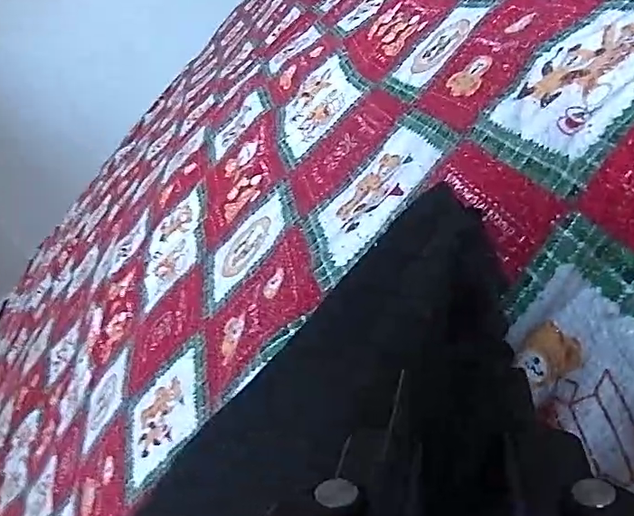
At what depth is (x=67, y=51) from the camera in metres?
2.16

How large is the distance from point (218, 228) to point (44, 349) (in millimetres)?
470

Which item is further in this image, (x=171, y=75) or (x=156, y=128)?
(x=171, y=75)

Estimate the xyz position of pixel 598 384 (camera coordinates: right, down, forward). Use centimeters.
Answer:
(5.7, 2.7, 10.2)

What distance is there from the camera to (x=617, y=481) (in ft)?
0.28

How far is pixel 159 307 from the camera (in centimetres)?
46.1

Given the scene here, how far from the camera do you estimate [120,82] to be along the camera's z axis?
2278 mm

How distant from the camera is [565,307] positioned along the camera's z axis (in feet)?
0.40

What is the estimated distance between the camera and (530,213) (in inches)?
6.15

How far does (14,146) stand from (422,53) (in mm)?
2471

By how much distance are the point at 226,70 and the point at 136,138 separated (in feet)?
1.43

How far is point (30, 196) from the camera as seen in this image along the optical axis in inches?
95.31

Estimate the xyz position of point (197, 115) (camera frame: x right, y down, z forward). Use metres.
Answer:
(-0.195, -0.218, 0.844)

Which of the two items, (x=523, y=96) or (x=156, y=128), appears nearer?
(x=523, y=96)

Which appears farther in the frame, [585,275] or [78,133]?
[78,133]

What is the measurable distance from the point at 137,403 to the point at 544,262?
32.9 centimetres

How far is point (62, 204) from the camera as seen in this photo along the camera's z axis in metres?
2.47
